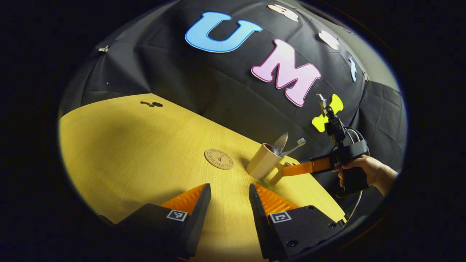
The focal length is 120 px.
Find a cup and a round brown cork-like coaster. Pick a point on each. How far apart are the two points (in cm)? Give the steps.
Cup: at (266, 160), depth ≈ 29.5 cm
Round brown cork-like coaster: at (219, 159), depth ≈ 31.9 cm
Gap across the image ≈ 12.7 cm
Depth gap = 31.9 − 29.5 = 2.4 cm
Straight-line distance = √(gap across the image² + depth gap²) = √(12.7² + 2.4²) = 12.9 cm
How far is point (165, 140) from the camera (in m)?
0.264
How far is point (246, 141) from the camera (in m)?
0.617
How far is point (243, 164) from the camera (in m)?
0.368
